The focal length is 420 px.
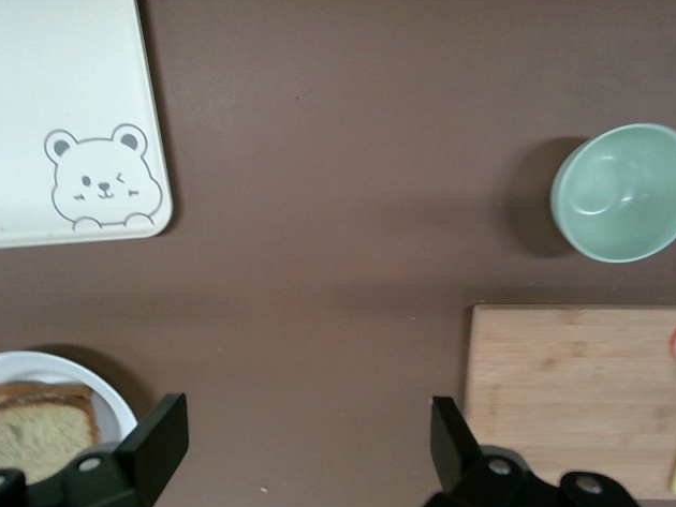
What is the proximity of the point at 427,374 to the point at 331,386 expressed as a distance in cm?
11.0

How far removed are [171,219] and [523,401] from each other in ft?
1.41

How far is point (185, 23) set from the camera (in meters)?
0.39

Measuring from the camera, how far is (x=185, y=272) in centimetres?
44.7

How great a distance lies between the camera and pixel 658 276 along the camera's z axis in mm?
426

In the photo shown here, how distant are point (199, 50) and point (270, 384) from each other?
357mm

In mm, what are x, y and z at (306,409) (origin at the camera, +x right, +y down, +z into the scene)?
(-37, 183, 482)

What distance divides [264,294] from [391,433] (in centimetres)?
22.3

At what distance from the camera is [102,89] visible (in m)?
0.40

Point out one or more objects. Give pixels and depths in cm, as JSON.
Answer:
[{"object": "bread", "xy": [38, 431], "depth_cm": 43.9}, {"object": "plate", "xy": [103, 388], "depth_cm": 45.0}]

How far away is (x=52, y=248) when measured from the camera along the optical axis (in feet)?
1.46

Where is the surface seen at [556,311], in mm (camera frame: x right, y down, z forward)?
(227, 60, 426)

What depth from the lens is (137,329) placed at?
0.47 meters

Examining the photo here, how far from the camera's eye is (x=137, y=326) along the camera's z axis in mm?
465

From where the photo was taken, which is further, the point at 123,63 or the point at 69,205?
the point at 69,205

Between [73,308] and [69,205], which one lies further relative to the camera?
[73,308]

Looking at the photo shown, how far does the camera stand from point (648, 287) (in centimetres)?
43.0
